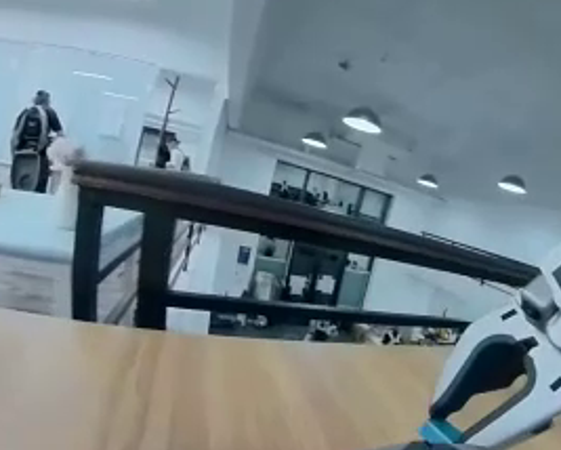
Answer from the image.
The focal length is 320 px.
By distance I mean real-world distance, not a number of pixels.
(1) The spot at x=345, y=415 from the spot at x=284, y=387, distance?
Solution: 10.5 cm.
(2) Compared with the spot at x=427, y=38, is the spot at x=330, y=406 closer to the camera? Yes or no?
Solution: Yes.
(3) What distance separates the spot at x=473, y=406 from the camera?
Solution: 42.8 cm.
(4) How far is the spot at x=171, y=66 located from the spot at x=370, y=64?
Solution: 272.1 cm.
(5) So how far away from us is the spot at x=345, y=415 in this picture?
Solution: 40.2 cm.
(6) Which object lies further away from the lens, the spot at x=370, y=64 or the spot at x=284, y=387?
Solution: The spot at x=370, y=64.
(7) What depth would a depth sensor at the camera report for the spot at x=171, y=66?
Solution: 457.5 cm.
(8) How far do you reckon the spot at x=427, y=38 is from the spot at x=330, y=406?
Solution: 410.9 cm.
